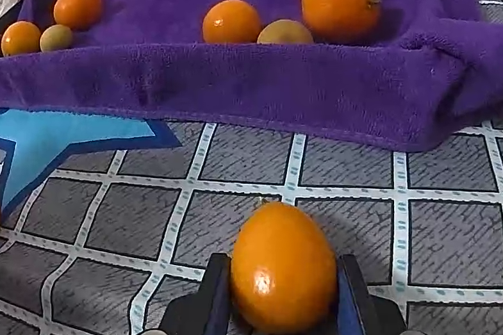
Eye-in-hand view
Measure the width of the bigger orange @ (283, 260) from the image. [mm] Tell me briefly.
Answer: Maybe 30 millimeters.
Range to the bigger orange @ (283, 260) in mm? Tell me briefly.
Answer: I'd say 105 millimeters.
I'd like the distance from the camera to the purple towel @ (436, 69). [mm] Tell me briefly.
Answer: Somewhere near 140 millimeters.
